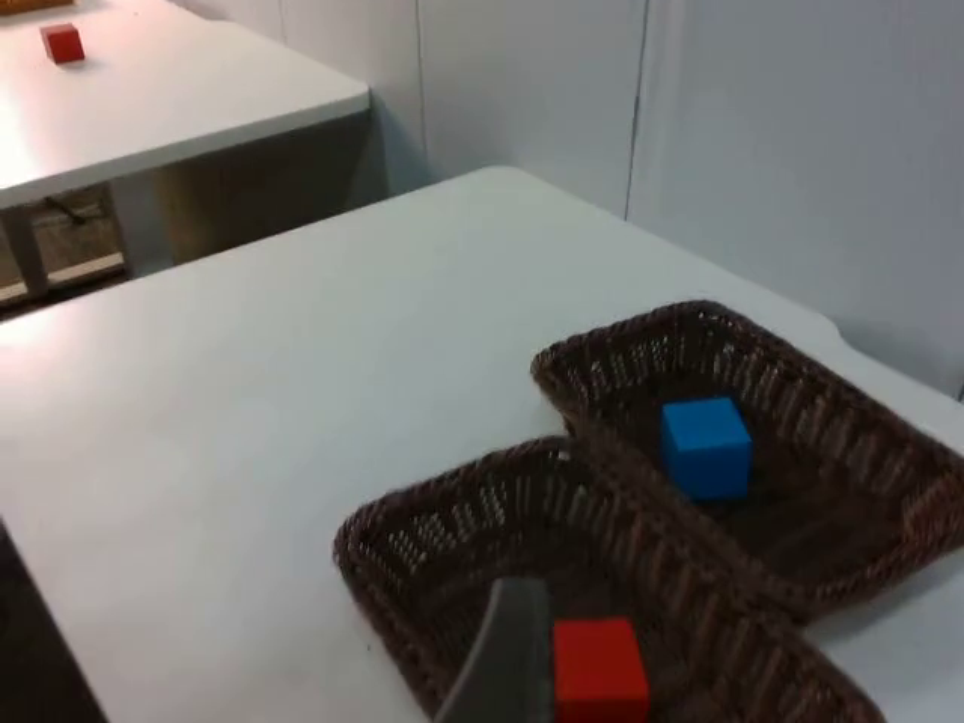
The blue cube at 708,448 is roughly 60 mm across.
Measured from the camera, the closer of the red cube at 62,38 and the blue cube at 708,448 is the blue cube.
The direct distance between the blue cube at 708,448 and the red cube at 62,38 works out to 1294 mm.
